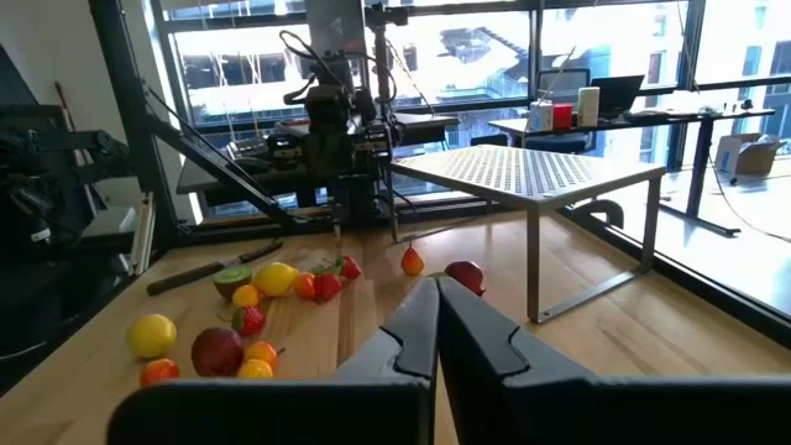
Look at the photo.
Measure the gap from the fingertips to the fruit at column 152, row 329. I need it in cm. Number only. 40.3
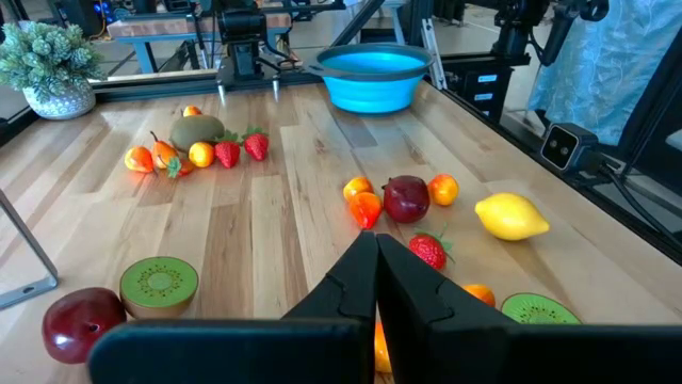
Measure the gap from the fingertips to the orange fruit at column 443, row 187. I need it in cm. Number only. 27.5
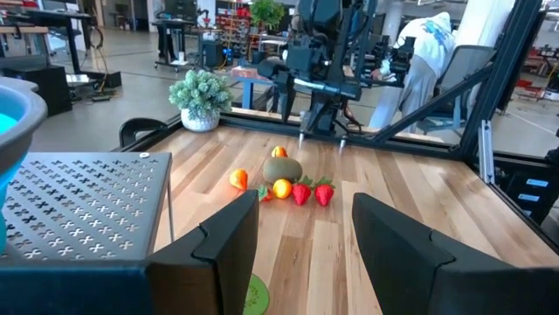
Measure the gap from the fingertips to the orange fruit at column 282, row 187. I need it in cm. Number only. 36.8
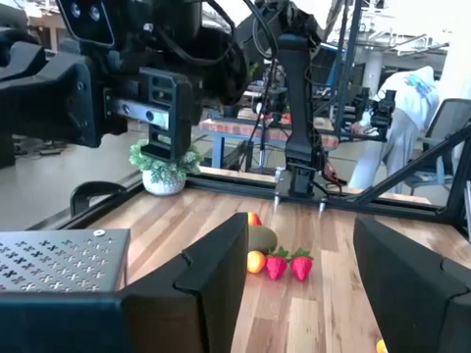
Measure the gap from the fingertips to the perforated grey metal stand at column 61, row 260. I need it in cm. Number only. 22.0
